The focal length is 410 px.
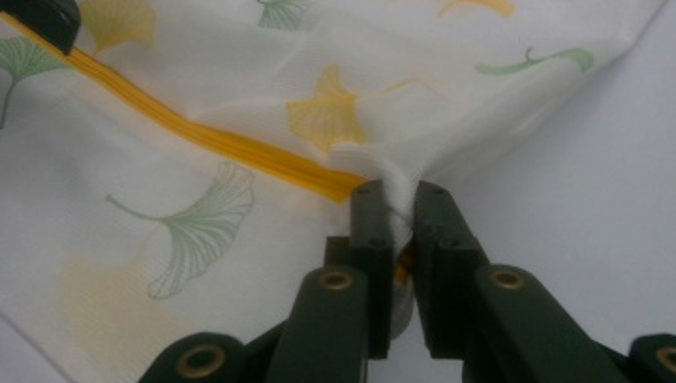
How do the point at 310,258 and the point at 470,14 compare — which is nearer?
the point at 310,258

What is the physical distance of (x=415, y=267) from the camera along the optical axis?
0.09 meters

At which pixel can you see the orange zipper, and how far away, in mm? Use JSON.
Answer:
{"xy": [205, 137], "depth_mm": 184}

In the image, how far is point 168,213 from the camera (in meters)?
0.16

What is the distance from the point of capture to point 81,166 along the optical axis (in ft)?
0.57

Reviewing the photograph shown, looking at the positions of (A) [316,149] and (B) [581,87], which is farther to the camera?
(B) [581,87]

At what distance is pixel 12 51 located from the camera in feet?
0.65

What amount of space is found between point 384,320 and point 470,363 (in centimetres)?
1.7

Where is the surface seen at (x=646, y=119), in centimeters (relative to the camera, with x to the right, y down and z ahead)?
(17.4, -4.1, 22.0)

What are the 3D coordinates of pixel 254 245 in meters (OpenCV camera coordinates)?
(-0.031, 0.020, 0.157)

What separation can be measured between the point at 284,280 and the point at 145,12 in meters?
0.16

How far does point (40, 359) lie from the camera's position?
13.7 centimetres

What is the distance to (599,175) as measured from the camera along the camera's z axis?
0.644ft

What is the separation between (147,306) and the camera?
0.433 feet

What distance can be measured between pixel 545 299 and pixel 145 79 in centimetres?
19.8

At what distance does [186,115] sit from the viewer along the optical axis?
19.1 centimetres

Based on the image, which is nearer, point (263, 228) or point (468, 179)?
point (263, 228)

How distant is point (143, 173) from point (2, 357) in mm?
76
